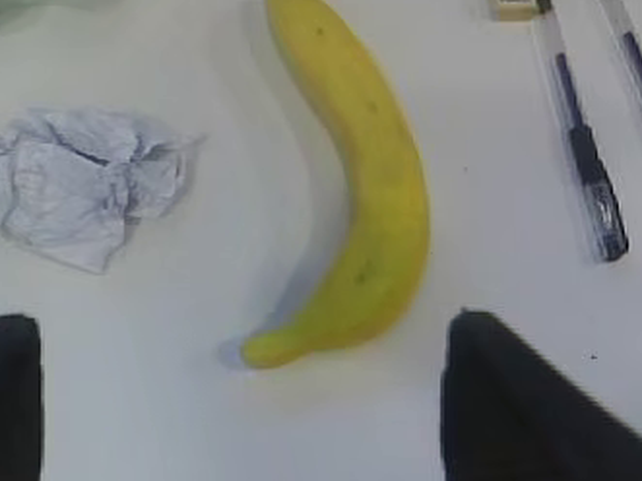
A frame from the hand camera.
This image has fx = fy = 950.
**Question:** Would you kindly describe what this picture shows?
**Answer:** A yellow banana lies on a white surface between a crumpled piece of white paper and some clear pens, with dark gripper fingers at the lower edges.

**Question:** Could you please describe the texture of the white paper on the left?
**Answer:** It is crumpled, with many creases and folds.

**Question:** If you measured straight from the surface at (70, 33) to the banana at pixel (359, 179) with a ruler, what would you get in mm?
**Answer:** approximately 170 millimetres

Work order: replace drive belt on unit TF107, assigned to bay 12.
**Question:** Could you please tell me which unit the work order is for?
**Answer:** Unit TF107

**Question:** Quick one: depth of the surface at (641, 258) in mm?
**Answer:** approximately 463 millimetres

**Question:** Need depth of the surface at (551, 375) from the camera. Answer in mm.
**Answer:** approximately 106 millimetres

**Question:** The banana at pixel (359, 179) is how far from the camera in mm?
**Answer:** approximately 425 millimetres

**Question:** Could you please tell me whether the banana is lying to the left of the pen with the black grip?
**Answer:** Yes, it is.

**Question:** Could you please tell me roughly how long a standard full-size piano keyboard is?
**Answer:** A standard 88-key piano keyboard is a little over 1.2 metres long.

